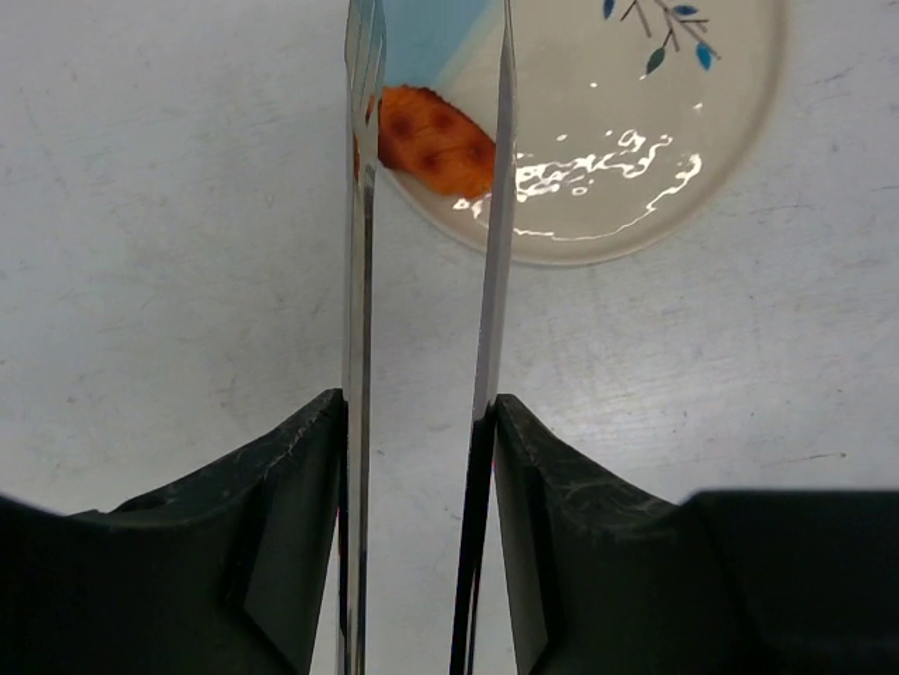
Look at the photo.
Where's the plate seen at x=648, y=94 relative to the claw, left or right?
=> Right.
Give me the range from the camera to the plate. A rough figure will do. Spell it out.
=> Twenty-seven centimetres.
